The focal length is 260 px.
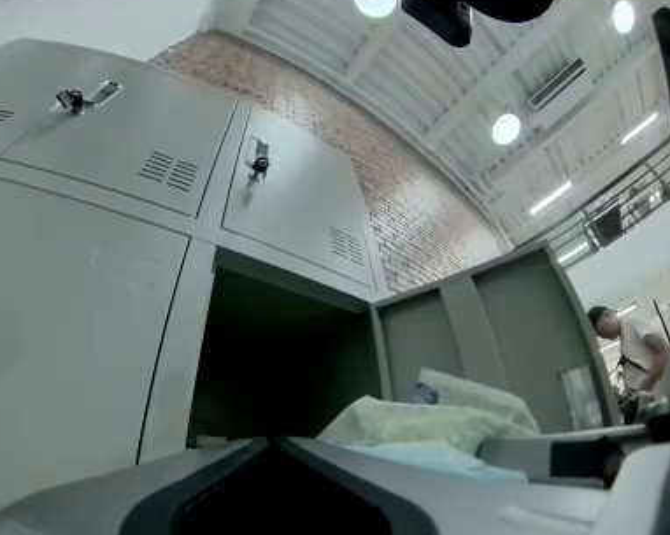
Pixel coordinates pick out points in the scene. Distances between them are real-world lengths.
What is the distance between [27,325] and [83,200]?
13.6 cm

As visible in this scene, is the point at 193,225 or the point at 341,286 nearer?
the point at 193,225

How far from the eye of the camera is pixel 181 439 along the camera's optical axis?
0.481 ft

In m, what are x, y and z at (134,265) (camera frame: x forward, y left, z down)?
(0.188, 0.173, -0.006)

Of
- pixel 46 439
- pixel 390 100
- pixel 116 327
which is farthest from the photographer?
pixel 390 100

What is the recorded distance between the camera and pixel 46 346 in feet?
0.36

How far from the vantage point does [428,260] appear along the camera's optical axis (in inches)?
68.95

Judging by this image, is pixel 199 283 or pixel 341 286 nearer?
pixel 199 283

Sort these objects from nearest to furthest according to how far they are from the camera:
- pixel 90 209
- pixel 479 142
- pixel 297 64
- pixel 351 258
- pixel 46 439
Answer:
pixel 46 439, pixel 90 209, pixel 351 258, pixel 297 64, pixel 479 142

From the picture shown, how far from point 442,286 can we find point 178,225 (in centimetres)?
33.2

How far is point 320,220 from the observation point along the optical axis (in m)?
0.42

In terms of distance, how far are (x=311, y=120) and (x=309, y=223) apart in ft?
5.52

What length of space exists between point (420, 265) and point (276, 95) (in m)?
1.45

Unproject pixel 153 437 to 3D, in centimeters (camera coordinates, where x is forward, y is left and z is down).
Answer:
(13.3, 12.2, 12.1)

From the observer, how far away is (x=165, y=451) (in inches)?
5.25

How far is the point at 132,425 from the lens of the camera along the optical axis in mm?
127

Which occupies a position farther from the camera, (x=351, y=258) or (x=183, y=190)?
(x=351, y=258)

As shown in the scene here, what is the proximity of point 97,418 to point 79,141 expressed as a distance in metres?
0.31

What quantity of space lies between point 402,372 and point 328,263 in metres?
0.17

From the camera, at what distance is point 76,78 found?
24.4cm

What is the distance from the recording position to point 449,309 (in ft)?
1.11

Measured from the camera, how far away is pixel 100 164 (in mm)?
212

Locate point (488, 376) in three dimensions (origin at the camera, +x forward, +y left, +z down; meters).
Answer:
(0.274, -0.174, 0.112)
